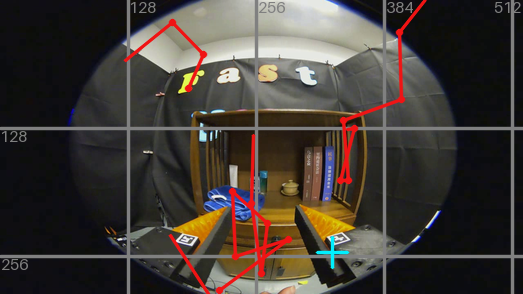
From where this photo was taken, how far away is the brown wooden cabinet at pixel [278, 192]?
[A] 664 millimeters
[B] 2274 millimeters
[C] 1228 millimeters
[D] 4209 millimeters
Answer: [A] 664 millimeters
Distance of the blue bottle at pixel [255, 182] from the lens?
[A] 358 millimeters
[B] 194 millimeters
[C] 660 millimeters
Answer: [C] 660 millimeters
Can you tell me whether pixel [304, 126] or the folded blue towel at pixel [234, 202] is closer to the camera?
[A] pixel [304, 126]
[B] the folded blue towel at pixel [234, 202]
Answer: [B] the folded blue towel at pixel [234, 202]
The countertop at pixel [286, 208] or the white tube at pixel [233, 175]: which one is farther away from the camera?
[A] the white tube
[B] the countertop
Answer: [A] the white tube
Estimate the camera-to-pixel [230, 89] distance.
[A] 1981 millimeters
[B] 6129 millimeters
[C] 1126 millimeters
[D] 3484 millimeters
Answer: [C] 1126 millimeters
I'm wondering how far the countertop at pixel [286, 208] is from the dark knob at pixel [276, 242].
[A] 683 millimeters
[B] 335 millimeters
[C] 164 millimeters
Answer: [C] 164 millimeters
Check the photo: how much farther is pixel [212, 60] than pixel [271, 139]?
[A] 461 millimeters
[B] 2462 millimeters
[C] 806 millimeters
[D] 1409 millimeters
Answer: [A] 461 millimeters
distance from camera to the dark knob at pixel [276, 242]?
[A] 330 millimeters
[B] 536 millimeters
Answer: [A] 330 millimeters
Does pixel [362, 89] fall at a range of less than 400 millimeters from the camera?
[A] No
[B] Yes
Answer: [A] No
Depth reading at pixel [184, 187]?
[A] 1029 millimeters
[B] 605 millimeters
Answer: [A] 1029 millimeters
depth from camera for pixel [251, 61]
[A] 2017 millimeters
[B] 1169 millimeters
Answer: [B] 1169 millimeters
